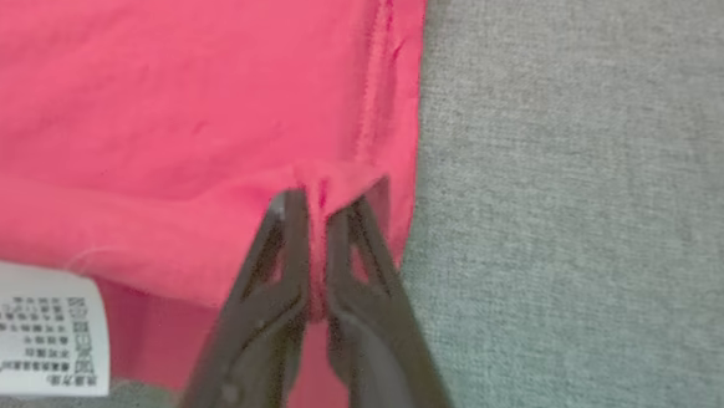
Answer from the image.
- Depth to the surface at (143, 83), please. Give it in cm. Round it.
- 18cm
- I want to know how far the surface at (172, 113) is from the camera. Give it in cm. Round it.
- 17cm
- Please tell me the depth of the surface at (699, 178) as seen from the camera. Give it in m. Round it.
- 0.18m
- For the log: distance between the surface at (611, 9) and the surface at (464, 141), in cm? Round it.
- 7cm
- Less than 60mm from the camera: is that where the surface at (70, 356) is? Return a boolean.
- false
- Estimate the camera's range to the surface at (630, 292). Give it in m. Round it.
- 0.16m
